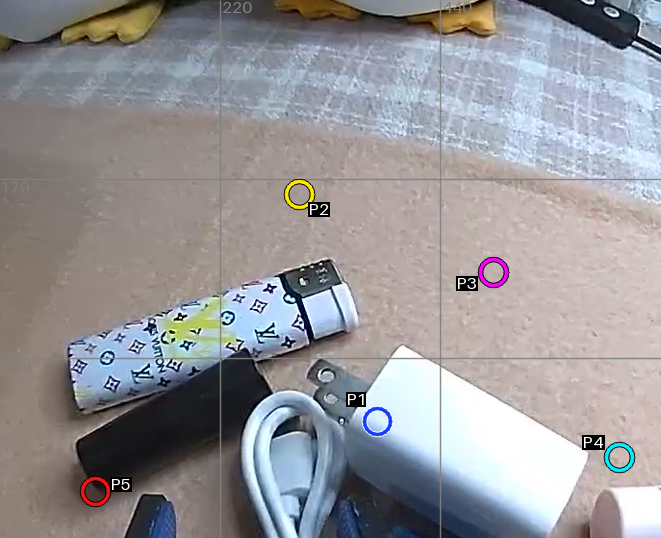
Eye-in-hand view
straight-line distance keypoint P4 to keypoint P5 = 14.1 centimetres
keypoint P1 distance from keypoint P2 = 10.3 centimetres
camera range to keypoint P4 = 13.9 centimetres
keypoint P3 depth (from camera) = 17.6 centimetres
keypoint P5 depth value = 14.3 centimetres
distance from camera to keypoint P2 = 20.0 centimetres
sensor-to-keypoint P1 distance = 11.4 centimetres
